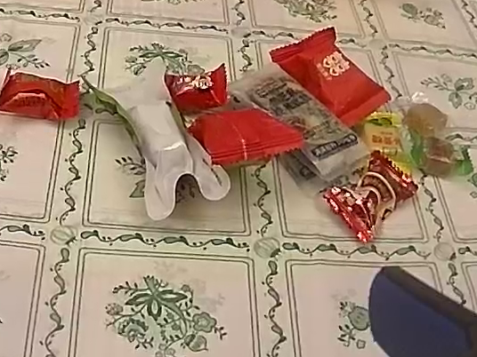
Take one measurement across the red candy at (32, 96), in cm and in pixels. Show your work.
Physical size ≈ 4.4 cm
Opposite edges: (1, 90), (78, 105)
Size in the image = √((78 − 1)² + (105 − 90)²) = 78 px
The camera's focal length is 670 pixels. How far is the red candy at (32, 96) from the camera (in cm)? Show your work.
Depth = focal length × physical size / size in the image = 670 × 4.4 / 78 = 37.8 cm
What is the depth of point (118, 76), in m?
0.402
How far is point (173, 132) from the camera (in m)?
0.336
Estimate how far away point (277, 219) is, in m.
0.334
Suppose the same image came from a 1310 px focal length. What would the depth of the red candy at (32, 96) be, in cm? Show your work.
Depth = focal length × physical size / size in the image = 1310 × 4.4 / 78 = 73.9 cm
